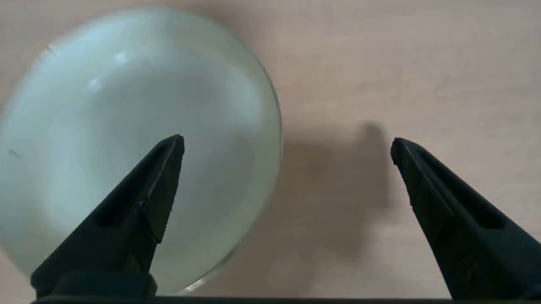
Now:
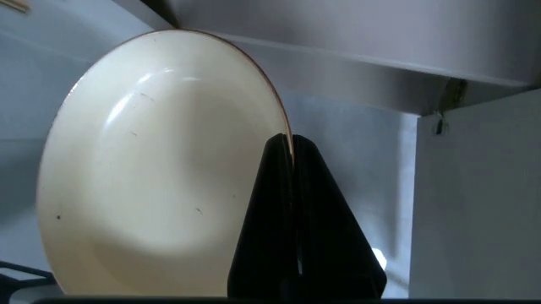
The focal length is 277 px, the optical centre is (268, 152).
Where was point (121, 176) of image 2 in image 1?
out of view
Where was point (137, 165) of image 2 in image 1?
out of view
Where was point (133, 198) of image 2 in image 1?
out of view
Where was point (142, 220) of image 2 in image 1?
out of view
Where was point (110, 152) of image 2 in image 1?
out of view
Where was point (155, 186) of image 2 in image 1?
out of view
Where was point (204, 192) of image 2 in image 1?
out of view
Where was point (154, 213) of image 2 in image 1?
out of view
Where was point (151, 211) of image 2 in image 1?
out of view
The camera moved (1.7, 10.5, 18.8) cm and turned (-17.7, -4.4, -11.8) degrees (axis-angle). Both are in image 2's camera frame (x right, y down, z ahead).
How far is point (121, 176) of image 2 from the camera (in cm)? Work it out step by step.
In image 1: out of view, so can't triangulate
Depth ~ 17.3 cm
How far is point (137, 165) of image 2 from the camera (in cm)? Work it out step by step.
In image 1: out of view, so can't triangulate
Depth ~ 17.4 cm
